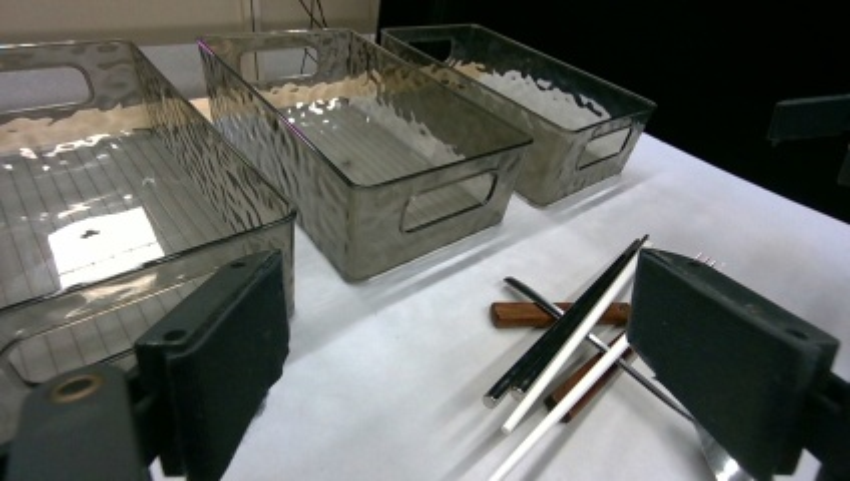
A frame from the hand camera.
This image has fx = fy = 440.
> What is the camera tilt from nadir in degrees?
About 51°.
